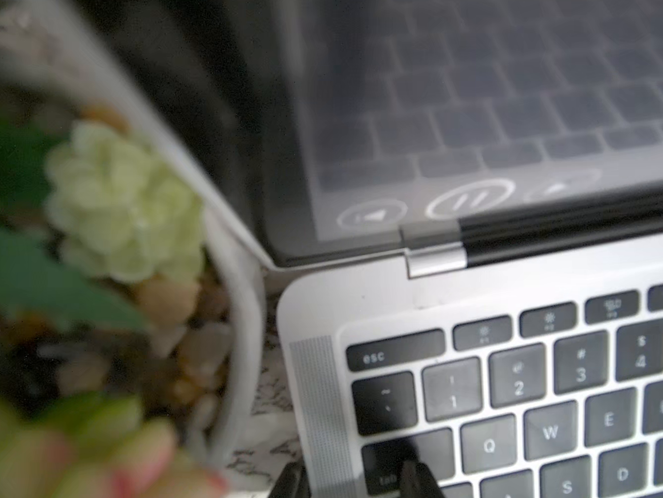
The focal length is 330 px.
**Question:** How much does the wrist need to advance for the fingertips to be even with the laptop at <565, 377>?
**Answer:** 11 mm

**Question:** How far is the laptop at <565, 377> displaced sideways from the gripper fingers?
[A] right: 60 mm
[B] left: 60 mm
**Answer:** A

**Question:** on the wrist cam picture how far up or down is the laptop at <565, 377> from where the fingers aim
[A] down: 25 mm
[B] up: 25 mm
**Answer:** B

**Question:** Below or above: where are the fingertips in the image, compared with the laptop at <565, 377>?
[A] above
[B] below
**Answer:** B

